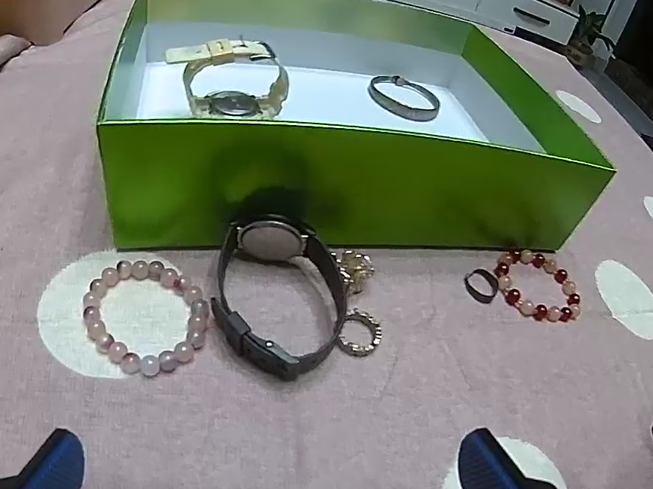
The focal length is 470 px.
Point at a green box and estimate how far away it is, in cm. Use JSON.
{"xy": [372, 184], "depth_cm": 20.2}
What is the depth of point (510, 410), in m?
0.195
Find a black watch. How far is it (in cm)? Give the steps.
Position in the image: (267, 238)
Edges: (255, 365), (304, 225)
Size in pixels = √((304 - 255)² + (365 - 225)²) = 148 px
Real size ≈ 6.6 cm
Distance from the camera = focal length × real size / size in pixels = 470 × 6.6 / 148 = 21.0 cm
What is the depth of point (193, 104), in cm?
25.9
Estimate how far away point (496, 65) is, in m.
0.304
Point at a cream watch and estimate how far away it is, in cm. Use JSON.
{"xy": [221, 51], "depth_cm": 23.7}
